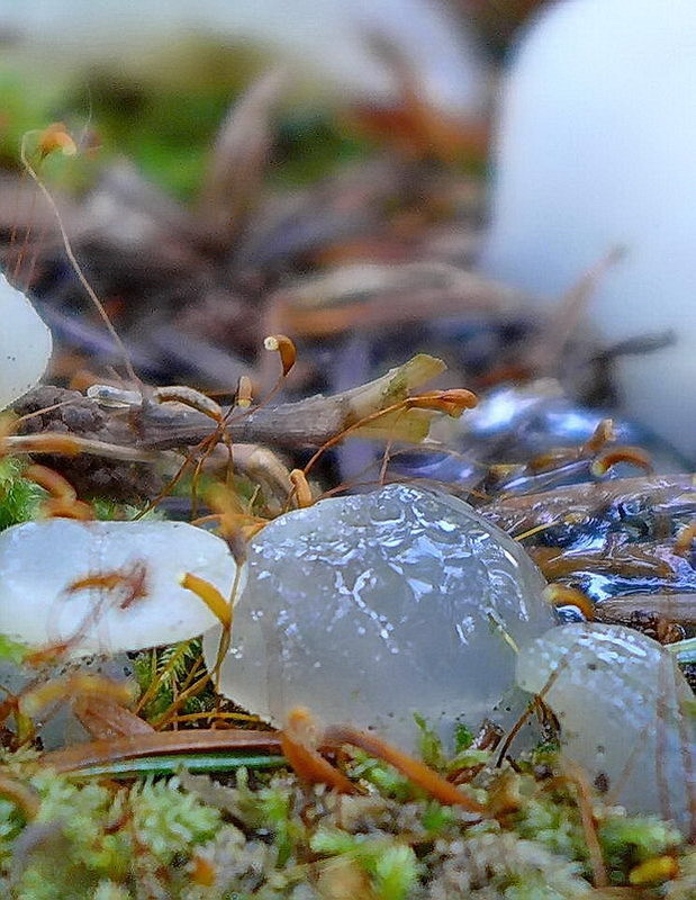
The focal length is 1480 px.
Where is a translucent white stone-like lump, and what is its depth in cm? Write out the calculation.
Location: (381, 613)
Endpoints: (206, 640), (543, 586)
Size in the image = √((543 - 206)² + (640 - 586)²) = 341 px
True size ≈ 2.1 cm
Depth = focal length · true size / size in the image = 1480 · 2.1 / 341 = 9.1 cm
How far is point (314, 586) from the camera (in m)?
0.09
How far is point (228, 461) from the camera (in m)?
0.12
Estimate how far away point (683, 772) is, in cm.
8.4
